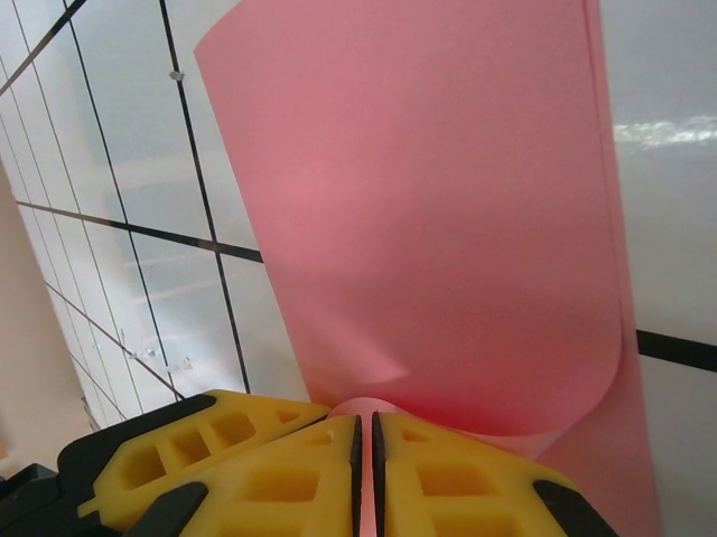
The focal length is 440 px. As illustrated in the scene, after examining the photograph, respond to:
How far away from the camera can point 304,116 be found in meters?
0.105

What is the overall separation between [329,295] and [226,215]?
53 millimetres

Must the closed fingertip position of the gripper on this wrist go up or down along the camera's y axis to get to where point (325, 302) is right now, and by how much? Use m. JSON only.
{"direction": "up", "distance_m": 0.026}

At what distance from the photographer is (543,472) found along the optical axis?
64 millimetres

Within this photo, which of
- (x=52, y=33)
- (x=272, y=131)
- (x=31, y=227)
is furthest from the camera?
(x=31, y=227)

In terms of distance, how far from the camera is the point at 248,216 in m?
0.139

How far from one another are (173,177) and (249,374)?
0.082 m

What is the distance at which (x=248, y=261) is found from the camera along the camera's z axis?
0.484ft

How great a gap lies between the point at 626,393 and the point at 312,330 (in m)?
0.083

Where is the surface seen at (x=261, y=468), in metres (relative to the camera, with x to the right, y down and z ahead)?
(-0.015, 0.031, 0.069)

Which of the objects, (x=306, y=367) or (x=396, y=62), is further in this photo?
(x=306, y=367)

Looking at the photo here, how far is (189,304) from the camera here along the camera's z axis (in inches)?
7.86

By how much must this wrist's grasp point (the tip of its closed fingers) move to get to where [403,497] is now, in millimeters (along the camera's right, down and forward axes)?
(4, -4, -34)

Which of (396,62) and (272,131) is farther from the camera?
(272,131)

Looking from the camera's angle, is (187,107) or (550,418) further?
(187,107)

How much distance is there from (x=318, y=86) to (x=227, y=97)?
4.1 cm

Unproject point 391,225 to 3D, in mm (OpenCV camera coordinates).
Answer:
(7, -10, 95)

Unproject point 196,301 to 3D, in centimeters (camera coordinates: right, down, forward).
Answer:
(-7.0, 1.2, 19.3)

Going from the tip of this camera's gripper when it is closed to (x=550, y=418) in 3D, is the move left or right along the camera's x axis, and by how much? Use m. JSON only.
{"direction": "right", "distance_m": 0.033}

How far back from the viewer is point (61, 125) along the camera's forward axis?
270 mm

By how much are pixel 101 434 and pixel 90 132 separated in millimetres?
180

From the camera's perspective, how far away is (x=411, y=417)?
84mm

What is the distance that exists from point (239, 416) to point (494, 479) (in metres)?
0.082

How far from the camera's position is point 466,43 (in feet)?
0.233

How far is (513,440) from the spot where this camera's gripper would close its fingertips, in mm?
29

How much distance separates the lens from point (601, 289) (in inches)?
2.66

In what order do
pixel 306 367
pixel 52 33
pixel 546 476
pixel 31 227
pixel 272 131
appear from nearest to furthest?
pixel 546 476 → pixel 272 131 → pixel 306 367 → pixel 52 33 → pixel 31 227
